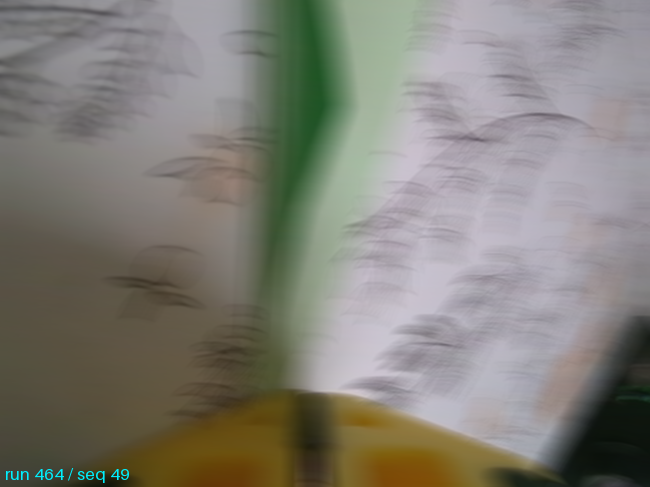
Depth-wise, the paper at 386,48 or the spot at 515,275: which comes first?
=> Of the paper at 386,48 and the spot at 515,275, the lower depth value goes to the paper at 386,48.
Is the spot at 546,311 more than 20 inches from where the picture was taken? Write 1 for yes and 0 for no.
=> 0
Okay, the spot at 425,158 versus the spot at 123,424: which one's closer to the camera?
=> Between the spot at 425,158 and the spot at 123,424, the one more in the foreground is the spot at 123,424.
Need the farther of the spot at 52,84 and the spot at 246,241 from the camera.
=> In terms of distance to the camera, between the spot at 52,84 and the spot at 246,241 the larger belongs to the spot at 246,241.
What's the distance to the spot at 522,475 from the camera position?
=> The spot at 522,475 appears at a camera distance of 2.5 inches.
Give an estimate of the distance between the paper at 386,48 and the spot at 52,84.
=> The 3D distance between the paper at 386,48 and the spot at 52,84 comes to 2.1 inches.
